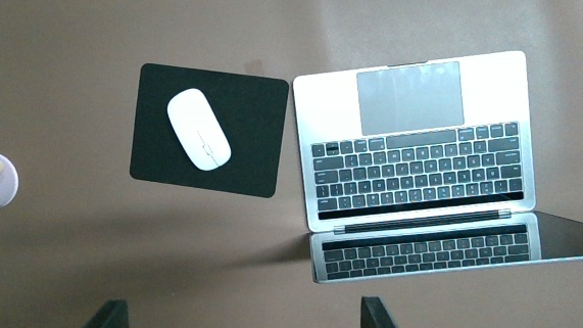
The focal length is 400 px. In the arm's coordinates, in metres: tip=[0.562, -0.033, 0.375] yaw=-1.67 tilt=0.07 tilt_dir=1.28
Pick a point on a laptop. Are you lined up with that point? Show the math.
Laptop: pixel (411, 148)
Spot straight below the gripper: (284, 182)
Gap right in the picture ≈ 0.169 m
Gap up in the picture ≈ 0.044 m
Picture right, in the arm's axes = (cos(yaw), sin(yaw)) = (cos(-1.67), sin(-1.67)) = (-0.099, -0.995)
Picture up, in the arm's axes = (-sin(yaw), cos(yaw)) = (0.995, -0.099)
Move = gap right · picture right + gap up · picture up = 0.169 · (-0.099, -0.995) + 0.044 · (0.995, -0.099) = (0.027, -0.173) m
Target = tip + move = (0.562, -0.033) + (0.027, -0.173) = (0.589, -0.206) m
Distance to move = √(0.027² + (-0.173)²) = 0.175 m
Lined up (within 0.02 m)? 0.175 ≥ 0.02, so no
